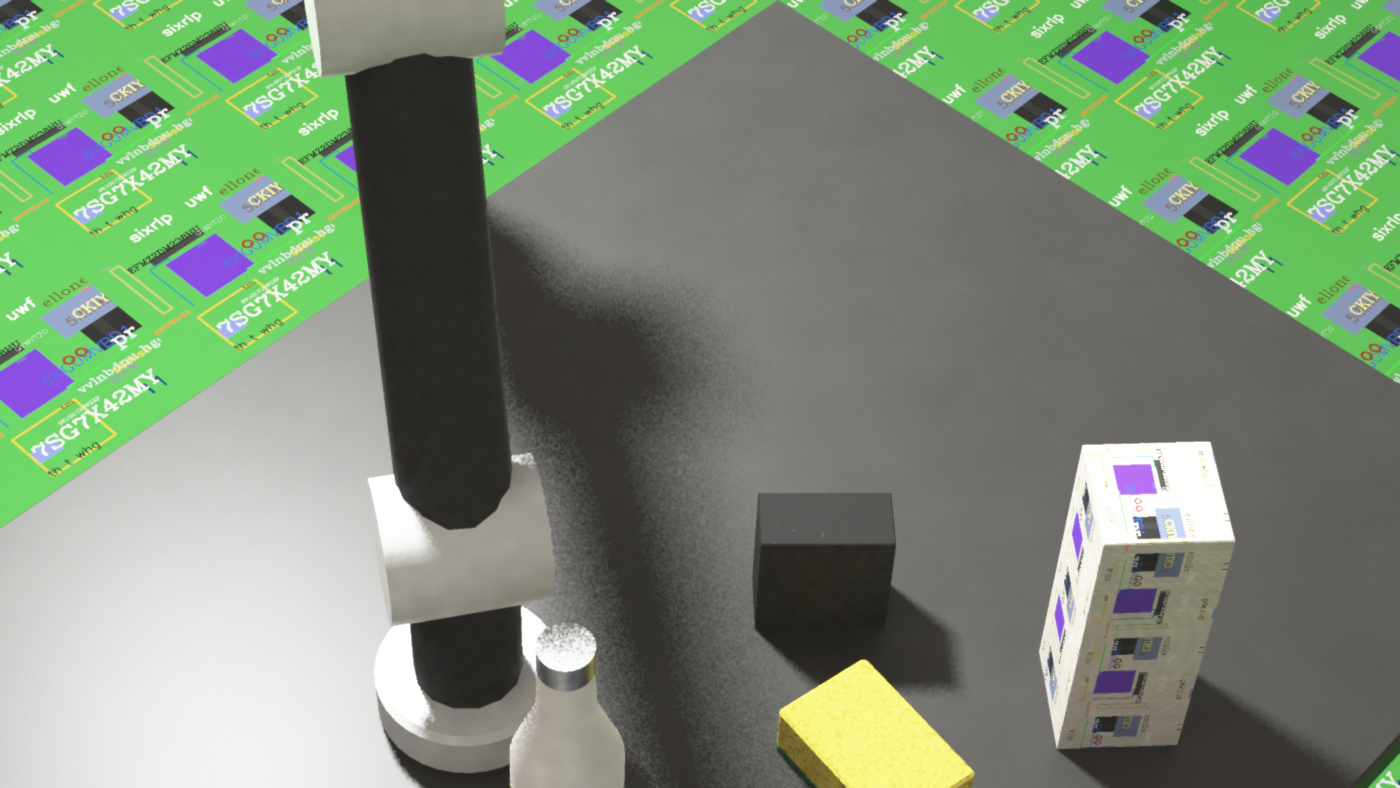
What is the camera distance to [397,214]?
1321 mm

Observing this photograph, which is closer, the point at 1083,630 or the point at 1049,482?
the point at 1083,630

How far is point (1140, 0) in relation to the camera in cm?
346.8

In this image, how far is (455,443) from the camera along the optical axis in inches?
54.58

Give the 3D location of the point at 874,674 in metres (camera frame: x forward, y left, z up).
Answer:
(1.537, -0.101, -0.163)

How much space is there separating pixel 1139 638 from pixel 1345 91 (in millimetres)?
2037

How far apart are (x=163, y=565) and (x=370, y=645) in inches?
5.66

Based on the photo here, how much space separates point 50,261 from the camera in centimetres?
309.1

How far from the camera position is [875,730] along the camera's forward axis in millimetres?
1511

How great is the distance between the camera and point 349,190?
3.185 metres

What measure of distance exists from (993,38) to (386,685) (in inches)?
81.08

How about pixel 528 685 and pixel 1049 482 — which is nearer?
pixel 528 685

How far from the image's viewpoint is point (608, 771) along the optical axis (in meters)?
1.360

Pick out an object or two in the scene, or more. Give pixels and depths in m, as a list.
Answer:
- box [1134,593]: 1.444 m

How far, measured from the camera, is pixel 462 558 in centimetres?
141.3

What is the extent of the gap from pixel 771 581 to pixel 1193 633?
0.252 meters

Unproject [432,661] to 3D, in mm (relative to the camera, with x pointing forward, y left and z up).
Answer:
(1492, 151, -151)

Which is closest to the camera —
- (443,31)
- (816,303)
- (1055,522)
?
(443,31)
